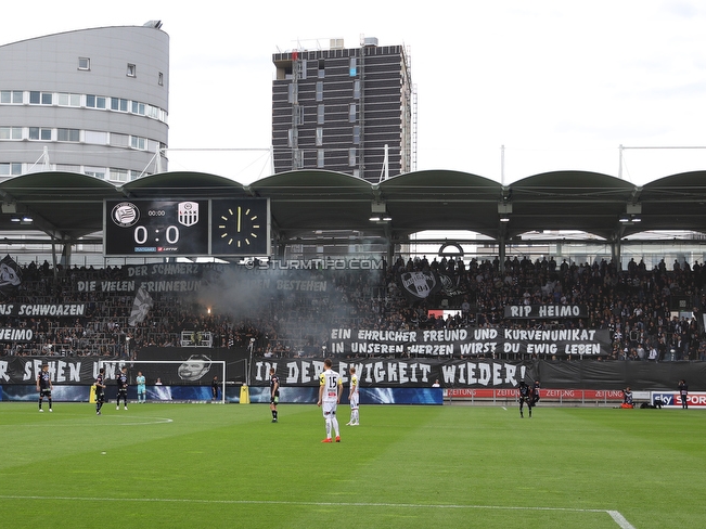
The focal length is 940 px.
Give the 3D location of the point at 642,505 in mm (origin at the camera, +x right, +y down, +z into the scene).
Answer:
(3925, 3275, 12925)

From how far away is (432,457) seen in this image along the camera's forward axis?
18953 mm

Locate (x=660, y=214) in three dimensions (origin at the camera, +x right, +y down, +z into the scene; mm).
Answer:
(18294, -2999, 56681)

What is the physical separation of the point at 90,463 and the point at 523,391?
872 inches

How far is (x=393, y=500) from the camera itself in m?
13.0

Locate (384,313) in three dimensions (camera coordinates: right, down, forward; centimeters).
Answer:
(194, 305, 5825)

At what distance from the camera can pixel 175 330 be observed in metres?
56.3

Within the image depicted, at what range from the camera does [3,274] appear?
199 feet

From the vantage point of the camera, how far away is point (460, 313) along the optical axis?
57.8m

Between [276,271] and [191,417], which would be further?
[276,271]

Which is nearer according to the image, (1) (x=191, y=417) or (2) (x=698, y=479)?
(2) (x=698, y=479)

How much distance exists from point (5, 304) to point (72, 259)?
7.30 meters

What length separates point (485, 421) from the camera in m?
33.6

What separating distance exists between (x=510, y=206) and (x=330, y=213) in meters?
11.0

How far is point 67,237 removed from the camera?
63.2 metres

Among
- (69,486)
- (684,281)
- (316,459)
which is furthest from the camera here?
(684,281)

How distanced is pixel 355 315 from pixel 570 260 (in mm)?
14898

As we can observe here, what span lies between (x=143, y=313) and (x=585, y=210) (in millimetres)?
27128

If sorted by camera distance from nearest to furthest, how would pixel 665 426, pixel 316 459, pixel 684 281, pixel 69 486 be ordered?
pixel 69 486 → pixel 316 459 → pixel 665 426 → pixel 684 281

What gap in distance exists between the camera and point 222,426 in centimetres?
2858

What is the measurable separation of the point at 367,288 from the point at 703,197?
67.2 ft

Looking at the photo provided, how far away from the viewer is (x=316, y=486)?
47.0 feet

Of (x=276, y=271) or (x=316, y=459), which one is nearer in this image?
(x=316, y=459)
